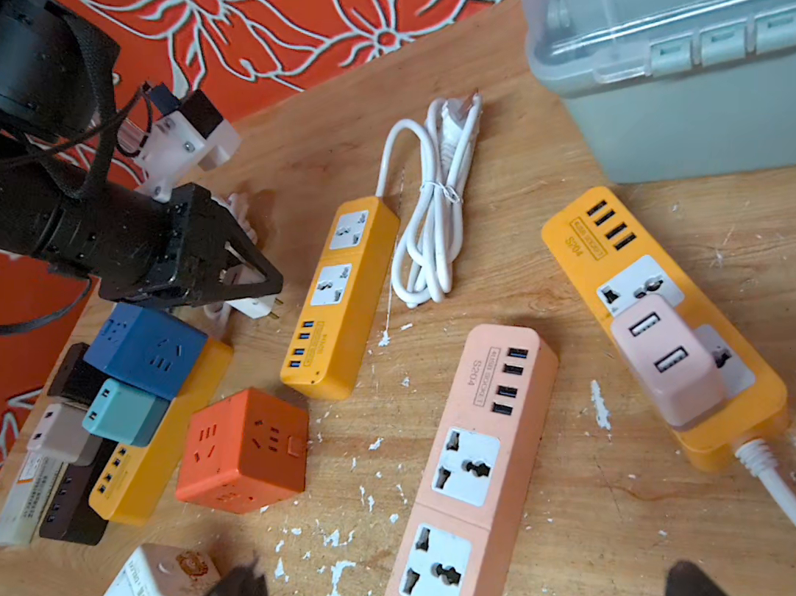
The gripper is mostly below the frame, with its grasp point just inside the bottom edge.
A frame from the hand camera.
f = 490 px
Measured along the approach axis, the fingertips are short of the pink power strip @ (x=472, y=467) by 140 millimeters.
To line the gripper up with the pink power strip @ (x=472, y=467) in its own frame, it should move 4 millimeters right and 101 millimeters down.
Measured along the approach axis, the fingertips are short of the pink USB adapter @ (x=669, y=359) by 102 millimeters.
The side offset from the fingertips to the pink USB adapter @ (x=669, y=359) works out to 79 millimeters right.
